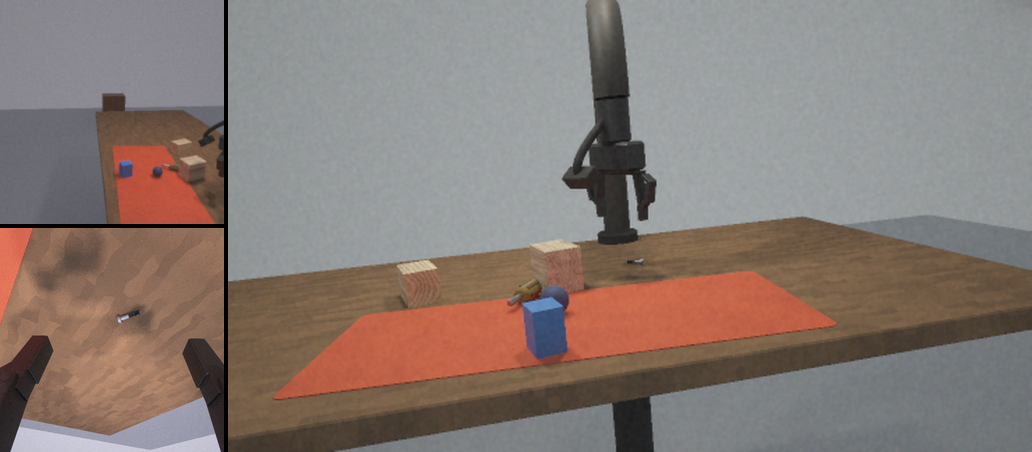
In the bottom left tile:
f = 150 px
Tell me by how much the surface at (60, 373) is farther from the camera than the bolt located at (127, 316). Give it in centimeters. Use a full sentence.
The camera's distance to the surface at (60, 373) is greater than its distance to the bolt located at (127, 316) by 11.1 centimeters.

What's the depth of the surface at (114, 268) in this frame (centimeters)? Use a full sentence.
In camera coordinates, the surface at (114, 268) has a depth of 14.8 centimeters.

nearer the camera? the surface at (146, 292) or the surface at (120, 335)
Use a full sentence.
From the camera's viewpoint, the closer of the surface at (146, 292) and the surface at (120, 335) is the surface at (146, 292).

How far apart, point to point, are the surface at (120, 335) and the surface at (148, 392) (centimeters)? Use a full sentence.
The vector from the surface at (120, 335) to the surface at (148, 392) has a length of 18.9 centimeters.

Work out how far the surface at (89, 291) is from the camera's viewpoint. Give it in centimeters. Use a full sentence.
From the lens, the surface at (89, 291) is about 16.8 centimeters away.

